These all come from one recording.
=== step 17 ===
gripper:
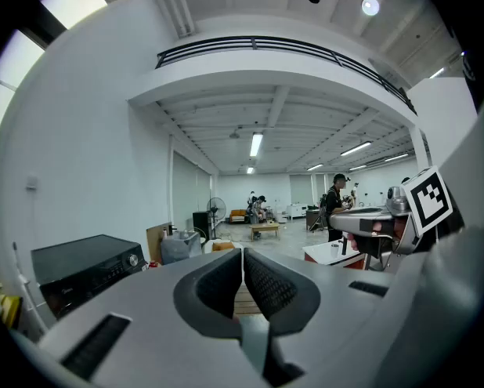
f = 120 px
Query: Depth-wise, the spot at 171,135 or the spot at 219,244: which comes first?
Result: spot at 171,135
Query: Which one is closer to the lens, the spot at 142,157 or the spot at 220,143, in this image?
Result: spot at 142,157
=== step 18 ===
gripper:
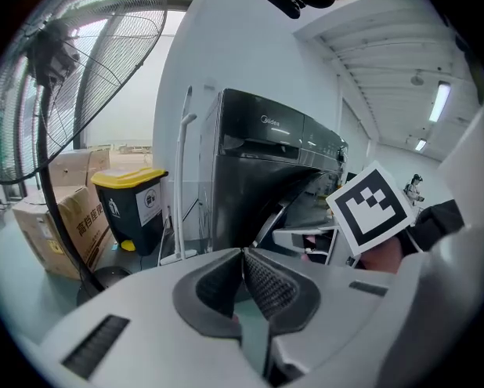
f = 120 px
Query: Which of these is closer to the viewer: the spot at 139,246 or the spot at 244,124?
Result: spot at 244,124
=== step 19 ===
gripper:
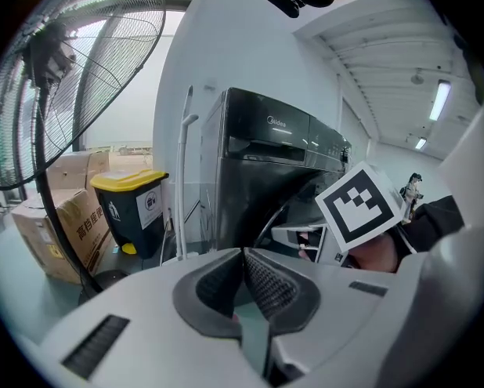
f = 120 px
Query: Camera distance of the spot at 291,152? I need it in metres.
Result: 0.26
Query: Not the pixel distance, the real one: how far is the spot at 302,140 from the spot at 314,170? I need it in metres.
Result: 0.10
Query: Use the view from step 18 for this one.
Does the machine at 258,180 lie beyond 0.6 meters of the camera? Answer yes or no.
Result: no
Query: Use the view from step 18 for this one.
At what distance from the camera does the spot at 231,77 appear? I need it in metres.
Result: 0.75
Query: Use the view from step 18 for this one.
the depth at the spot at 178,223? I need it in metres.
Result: 0.48
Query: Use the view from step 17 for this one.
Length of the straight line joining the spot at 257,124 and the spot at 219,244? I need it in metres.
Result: 2.89
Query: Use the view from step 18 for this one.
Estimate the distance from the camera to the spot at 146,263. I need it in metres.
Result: 0.64
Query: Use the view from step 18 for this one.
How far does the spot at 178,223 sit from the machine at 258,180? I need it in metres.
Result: 0.41
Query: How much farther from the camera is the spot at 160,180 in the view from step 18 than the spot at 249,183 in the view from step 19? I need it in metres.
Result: 0.51
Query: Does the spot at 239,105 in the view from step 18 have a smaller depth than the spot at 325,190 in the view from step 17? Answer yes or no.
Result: yes
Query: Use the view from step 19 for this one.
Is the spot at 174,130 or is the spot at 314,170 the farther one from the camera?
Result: spot at 174,130
